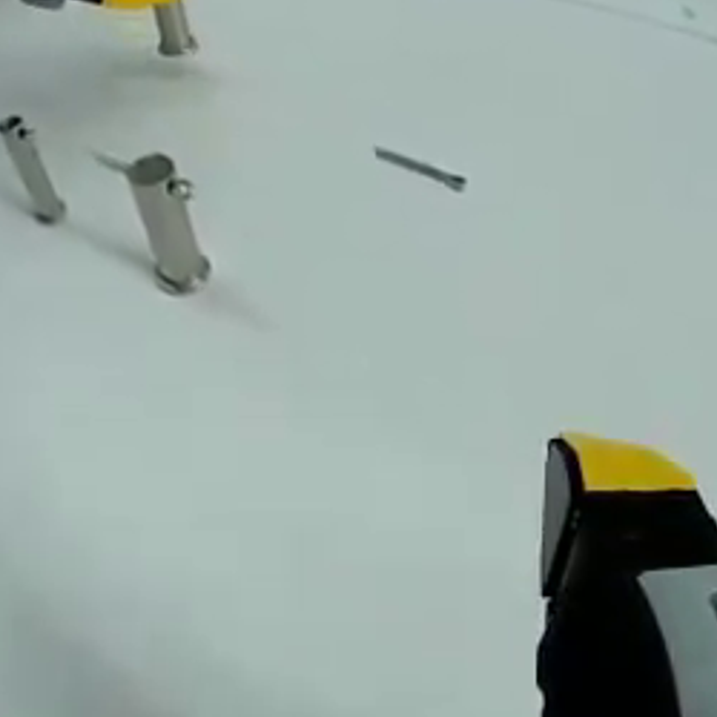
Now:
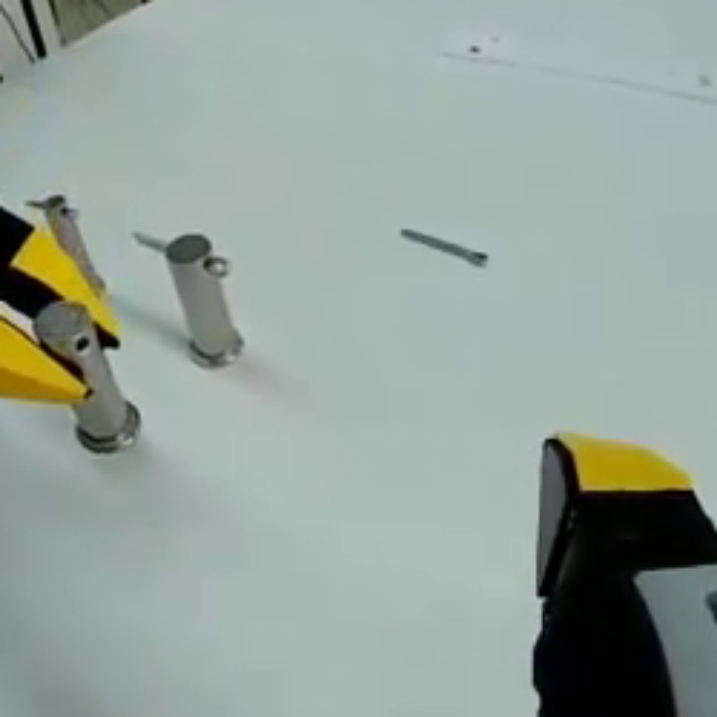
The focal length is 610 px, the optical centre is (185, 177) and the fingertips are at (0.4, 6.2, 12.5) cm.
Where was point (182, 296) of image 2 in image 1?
[145, 219]
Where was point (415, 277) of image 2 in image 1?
[387, 199]
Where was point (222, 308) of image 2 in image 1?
[187, 232]
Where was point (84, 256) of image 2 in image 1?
[43, 178]
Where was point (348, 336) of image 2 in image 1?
[318, 260]
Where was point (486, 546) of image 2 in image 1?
[469, 484]
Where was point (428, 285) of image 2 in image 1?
[401, 207]
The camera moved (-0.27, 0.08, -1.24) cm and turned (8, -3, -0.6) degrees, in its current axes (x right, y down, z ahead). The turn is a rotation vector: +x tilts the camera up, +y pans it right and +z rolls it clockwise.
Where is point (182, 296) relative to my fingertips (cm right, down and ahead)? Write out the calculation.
Match in image 1: (145, 219)
Lens distortion: too large to triangulate
Estimated depth ≈ 25.9 cm
Right of the camera = (x - centre x) · depth / focal length = (182 - 185) · 25.9 / 610 = -0.1 cm
Down from the camera = (y - centre y) · depth / focal length = (296 - 177) · 25.9 / 610 = 5.1 cm
Offset = (right, down, depth) - fingertips = (-0.1, 5.1, 25.9) - (0.4, 6.2, 12.5) = (-0.5, -1.1, 13.4) cm
Would the fingertips close on that exact spot? no
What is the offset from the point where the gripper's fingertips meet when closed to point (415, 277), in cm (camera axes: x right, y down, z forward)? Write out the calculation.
Match in image 1: (387, 199)
Lens distortion: too large to triangulate
Estimated depth ≈ 29.1 cm
Right of the camera ≈ 11.7 cm
Down from the camera ≈ 5.1 cm
Offset = (right, down, depth) - fingertips = (11.7, 5.1, 29.1) - (0.4, 6.2, 12.5) = (11.3, -1.1, 16.6) cm
Would the fingertips close on that exact spot? no
